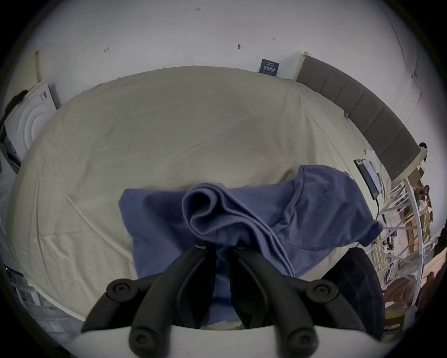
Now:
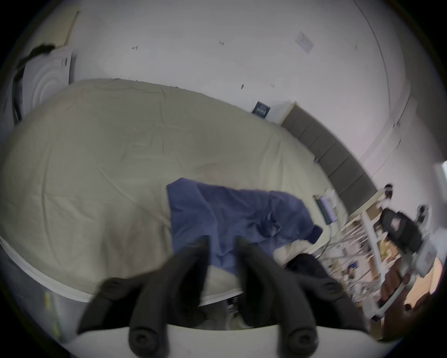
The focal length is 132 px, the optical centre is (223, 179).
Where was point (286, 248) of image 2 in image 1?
[329, 257]
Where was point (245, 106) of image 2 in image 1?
[249, 67]
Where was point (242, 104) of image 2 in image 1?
[245, 66]
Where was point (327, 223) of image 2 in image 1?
[374, 196]
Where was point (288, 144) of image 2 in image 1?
[310, 98]
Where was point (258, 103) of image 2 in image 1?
[263, 60]
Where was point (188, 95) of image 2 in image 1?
[176, 71]
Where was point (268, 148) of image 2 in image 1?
[286, 106]
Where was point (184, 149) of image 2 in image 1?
[158, 134]
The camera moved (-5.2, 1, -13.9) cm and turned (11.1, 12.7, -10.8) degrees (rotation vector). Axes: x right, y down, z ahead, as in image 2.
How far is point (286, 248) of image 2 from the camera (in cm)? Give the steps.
Same point in image 1: (329, 257)
Lens distortion: too large to triangulate
Estimated depth ≈ 29.9 cm
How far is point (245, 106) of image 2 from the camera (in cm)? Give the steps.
Same point in image 1: (249, 67)
Lens distortion: too large to triangulate
Estimated depth ≈ 116.6 cm
